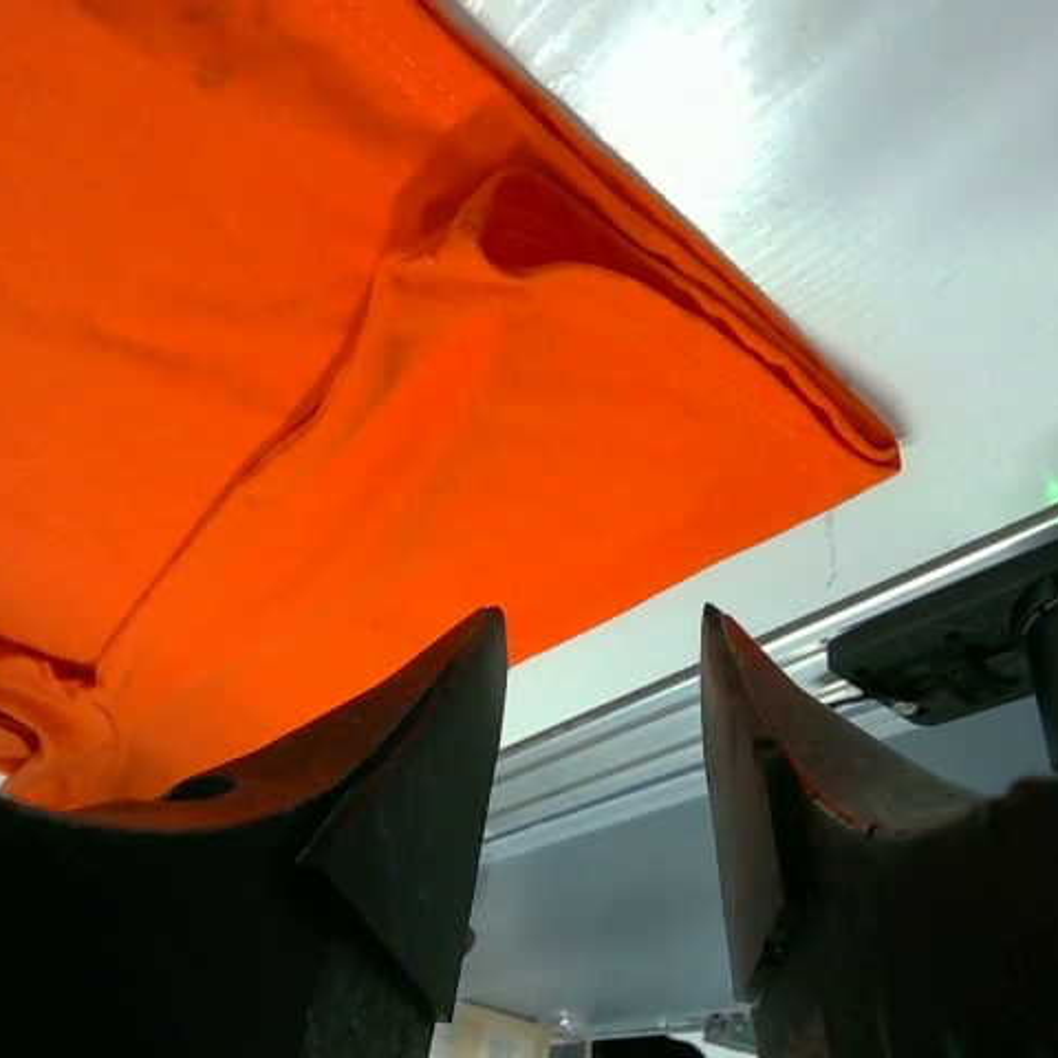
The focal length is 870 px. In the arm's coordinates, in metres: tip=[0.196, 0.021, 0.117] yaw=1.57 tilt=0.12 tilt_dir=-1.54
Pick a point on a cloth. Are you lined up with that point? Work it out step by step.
Cloth: at (311, 358)
Where the gripper would land: (664, 280)
Offset right in the image ≈ -0.104 m
Offset up in the image ≈ -0.038 m
Image right, in the arm's axes = (cos(yaw), sin(yaw)) = (cos(1.57), sin(1.57)) = (0.001, 1.000)
Image up, in the arm's axes = (-sin(yaw), cos(yaw)) = (-1.000, 0.001)
Move = offset right · image right + offset up · image up = -0.104 · (0.001, 1.000) + (-0.038) · (-1.000, 0.001) = (0.038, -0.104) m
Goal = tip + move = (0.196, 0.021) + (0.038, -0.104) = (0.234, -0.083) m
Length of the move = √(0.038² + (-0.104)²) = 0.111 m
Lined up (within 0.02 m)? 0.111 ≥ 0.02, so no
